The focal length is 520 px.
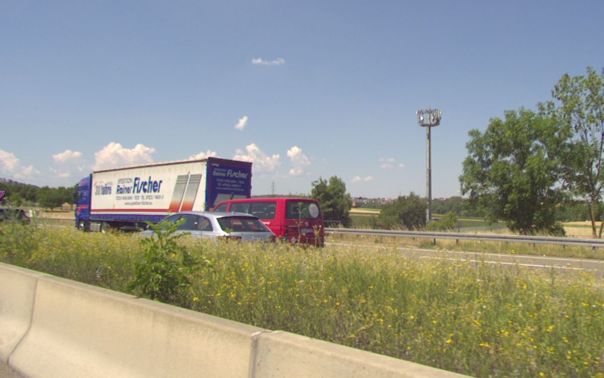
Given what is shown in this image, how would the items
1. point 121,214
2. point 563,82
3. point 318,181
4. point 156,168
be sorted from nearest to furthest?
point 563,82
point 156,168
point 121,214
point 318,181

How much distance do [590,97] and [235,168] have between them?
17128mm

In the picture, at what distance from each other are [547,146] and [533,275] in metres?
14.0

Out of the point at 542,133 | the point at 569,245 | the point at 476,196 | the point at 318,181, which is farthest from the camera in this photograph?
the point at 318,181

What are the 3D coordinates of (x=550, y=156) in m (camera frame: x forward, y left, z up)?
(24.55, -12.40, 1.57)

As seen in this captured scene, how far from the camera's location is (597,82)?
74.6 feet

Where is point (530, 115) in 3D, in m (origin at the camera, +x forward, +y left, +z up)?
(25.00, -11.52, 3.59)

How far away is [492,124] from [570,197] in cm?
519

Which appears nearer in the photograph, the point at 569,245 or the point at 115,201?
the point at 569,245

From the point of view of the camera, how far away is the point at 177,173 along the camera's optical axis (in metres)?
27.4

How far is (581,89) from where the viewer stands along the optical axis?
900 inches

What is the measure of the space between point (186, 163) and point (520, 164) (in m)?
16.8

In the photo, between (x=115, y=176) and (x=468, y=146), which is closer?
(x=468, y=146)

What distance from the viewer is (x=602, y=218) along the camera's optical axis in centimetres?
2277

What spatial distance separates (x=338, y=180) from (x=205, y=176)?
124 feet

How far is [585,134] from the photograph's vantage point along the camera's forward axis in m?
23.0

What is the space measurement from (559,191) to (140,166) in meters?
22.6

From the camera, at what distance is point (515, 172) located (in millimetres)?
24778

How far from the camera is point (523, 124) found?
2536 centimetres

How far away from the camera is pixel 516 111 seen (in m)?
25.5

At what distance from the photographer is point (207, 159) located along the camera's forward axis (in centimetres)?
2544

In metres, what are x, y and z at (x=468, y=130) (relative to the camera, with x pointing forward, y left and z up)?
(27.14, -8.99, 3.08)

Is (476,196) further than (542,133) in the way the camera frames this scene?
Yes
